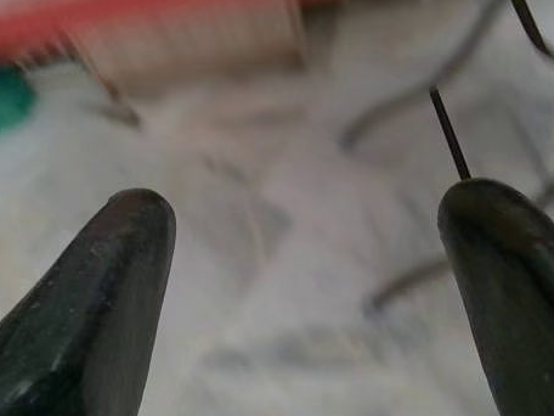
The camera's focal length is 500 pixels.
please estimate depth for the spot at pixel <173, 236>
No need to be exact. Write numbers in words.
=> One hundred three millimetres
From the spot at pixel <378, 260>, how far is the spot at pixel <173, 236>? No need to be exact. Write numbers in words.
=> Eight hundred thirty-nine millimetres
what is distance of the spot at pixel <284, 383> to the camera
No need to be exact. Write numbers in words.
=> Eight hundred twenty-seven millimetres
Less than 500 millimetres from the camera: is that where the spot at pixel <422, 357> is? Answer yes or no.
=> No
